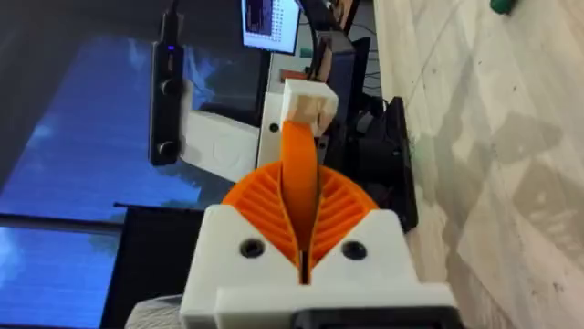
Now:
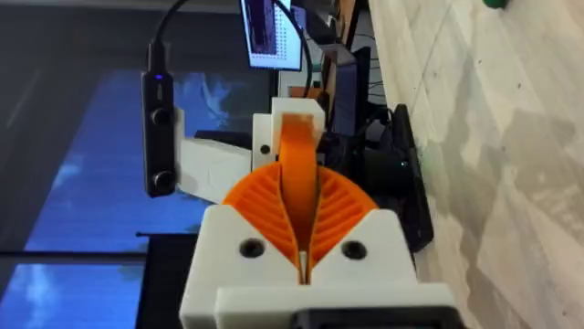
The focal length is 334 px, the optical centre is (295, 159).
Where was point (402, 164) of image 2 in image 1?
[394, 153]
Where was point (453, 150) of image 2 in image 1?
[445, 144]
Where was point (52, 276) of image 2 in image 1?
[18, 240]
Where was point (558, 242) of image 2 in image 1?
[535, 232]
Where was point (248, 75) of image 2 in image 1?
[238, 54]
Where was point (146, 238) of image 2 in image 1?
[124, 209]
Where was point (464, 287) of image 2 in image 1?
[442, 270]
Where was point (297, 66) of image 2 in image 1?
[290, 49]
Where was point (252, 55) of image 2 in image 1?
[246, 33]
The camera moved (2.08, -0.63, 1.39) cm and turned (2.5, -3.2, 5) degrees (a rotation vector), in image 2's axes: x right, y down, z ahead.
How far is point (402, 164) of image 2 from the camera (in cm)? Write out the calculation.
In image 1: (394, 153)
Lens distortion: small
Corrected for the turn = (394, 153) rotated by (-2.5, 3.2, -5) degrees = (414, 158)
Disparity in x = 414 - 402 = 12 px
Pixels from centre = 414 - 295 = 119 px
Depth = (focal length * move right - pixels from centre * move ahead) / disparity = (334 * 2.08 - 119 * 1.39) / 12 = (694.72 - 165.41) / 12 = 529.31 / 12 = 44.1 cm
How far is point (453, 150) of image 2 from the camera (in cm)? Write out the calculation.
In image 1: (445, 144)
Lens distortion: small
Corrected for the turn = (445, 144) rotated by (-2.5, 3.2, -5) degrees = (466, 144)
Disparity in x = 466 - 453 = 13 px
Pixels from centre = 466 - 295 = 171 px
Depth = (focal length * move right - pixels from centre * move ahead) / disparity = (334 * 2.08 - 171 * 1.39) / 13 = (694.72 - 237.69) / 13 = 457.03 / 13 = 35.2 cm
